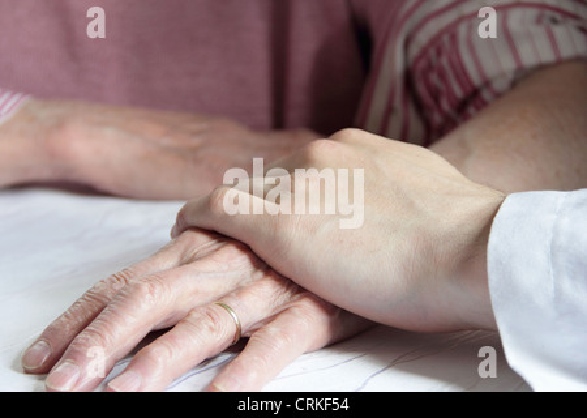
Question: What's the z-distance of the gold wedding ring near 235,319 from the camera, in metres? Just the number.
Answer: 0.518

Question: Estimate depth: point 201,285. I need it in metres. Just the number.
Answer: 0.533

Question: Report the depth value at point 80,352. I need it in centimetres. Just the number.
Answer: 48.3

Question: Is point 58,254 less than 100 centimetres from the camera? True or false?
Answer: true

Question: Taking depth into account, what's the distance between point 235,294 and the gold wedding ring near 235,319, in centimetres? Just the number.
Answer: 2.1

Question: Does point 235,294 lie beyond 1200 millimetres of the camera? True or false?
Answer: false

